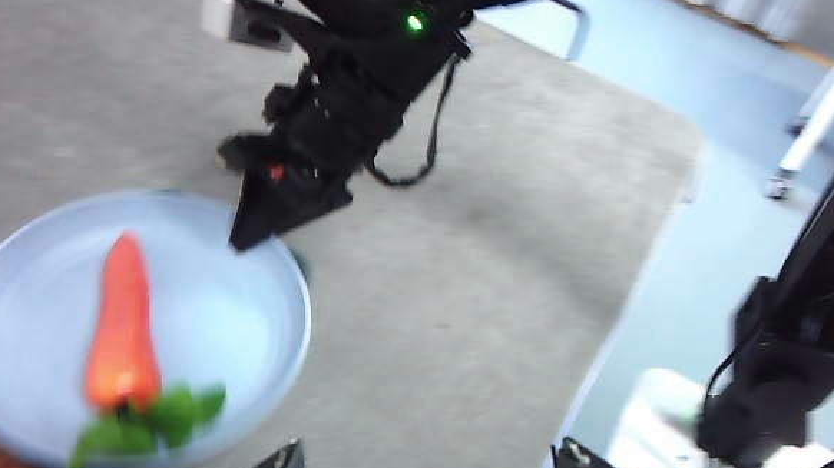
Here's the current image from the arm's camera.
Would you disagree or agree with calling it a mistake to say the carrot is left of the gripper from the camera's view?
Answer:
Disagree.
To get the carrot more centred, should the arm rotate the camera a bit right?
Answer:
No.
